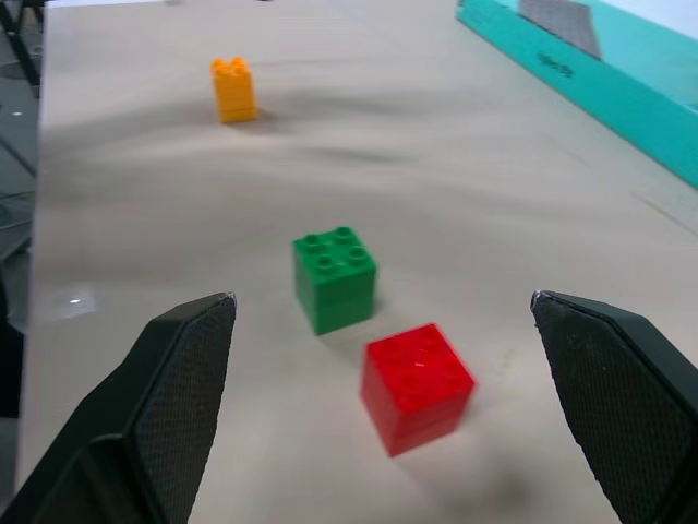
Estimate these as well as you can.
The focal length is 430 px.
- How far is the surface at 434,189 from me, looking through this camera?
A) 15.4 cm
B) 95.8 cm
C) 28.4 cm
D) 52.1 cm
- C
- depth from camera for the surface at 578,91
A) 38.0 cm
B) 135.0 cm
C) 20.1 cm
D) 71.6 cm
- A
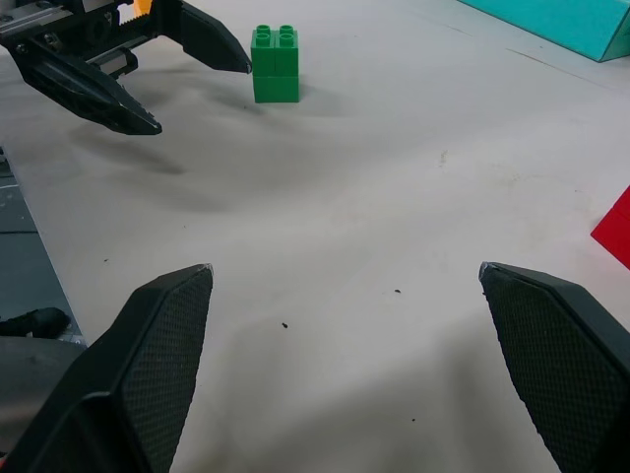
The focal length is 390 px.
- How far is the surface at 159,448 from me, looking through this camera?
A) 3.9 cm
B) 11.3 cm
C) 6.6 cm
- C
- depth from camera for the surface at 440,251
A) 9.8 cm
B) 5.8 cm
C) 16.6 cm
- C
